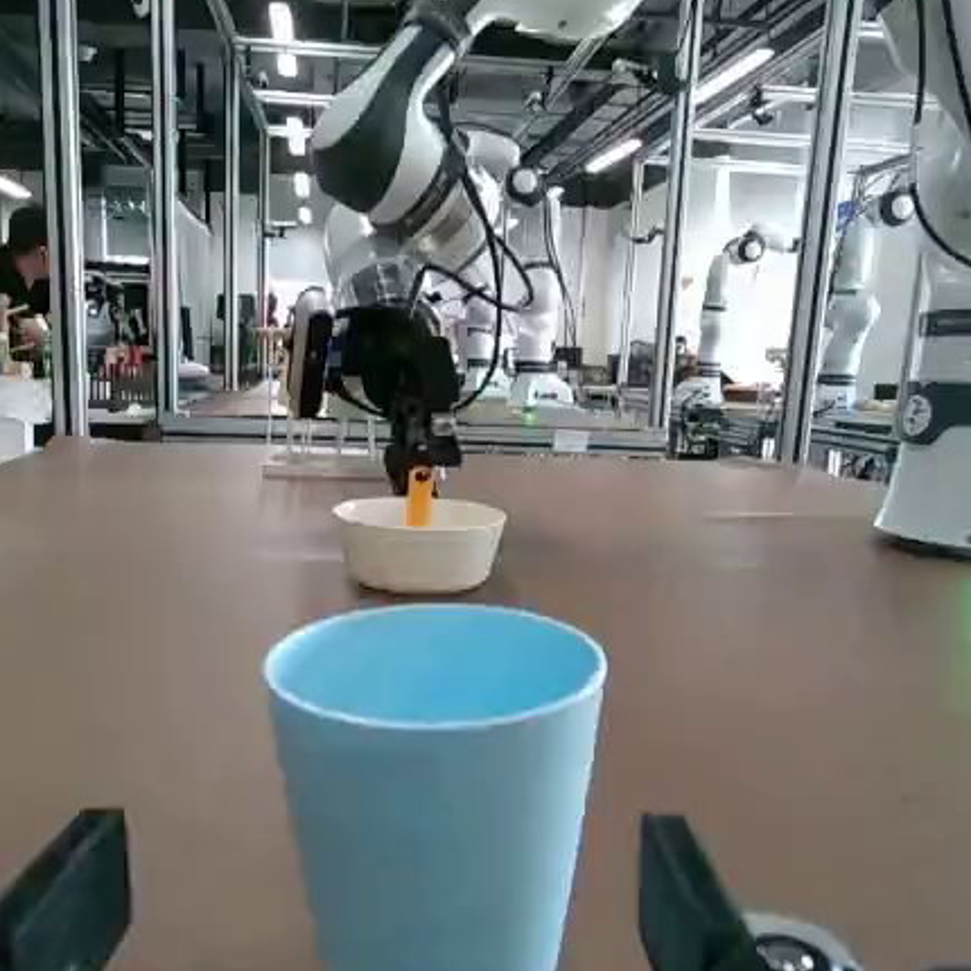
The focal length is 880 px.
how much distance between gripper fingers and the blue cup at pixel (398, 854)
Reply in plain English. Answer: Approximately 25 mm.
